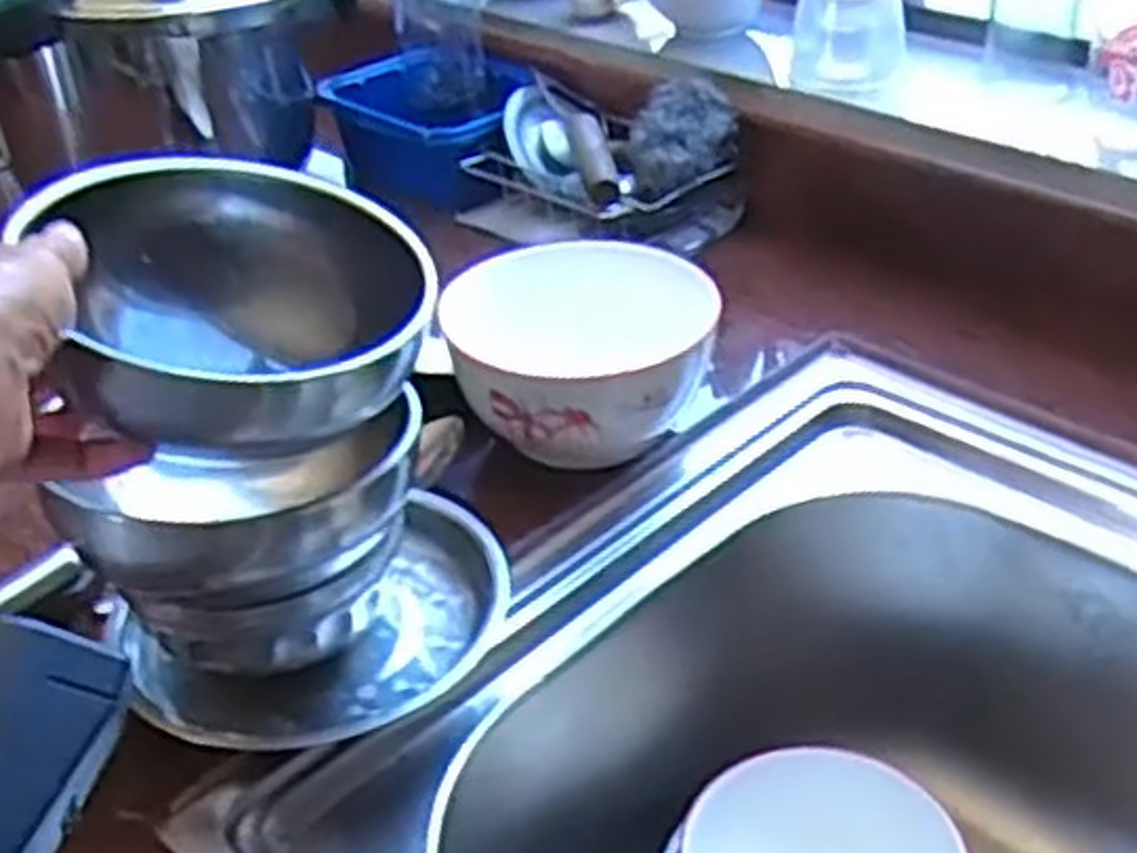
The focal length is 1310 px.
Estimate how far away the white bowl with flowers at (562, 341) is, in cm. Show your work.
Edges: (436, 316), (721, 316)
True size ≈ 13.4 cm
Size in pixels = 721 − 436 = 285 px
Depth = focal length × true size ÷ size in pixels = 1310 × 13.4 ÷ 285 = 61.6 cm
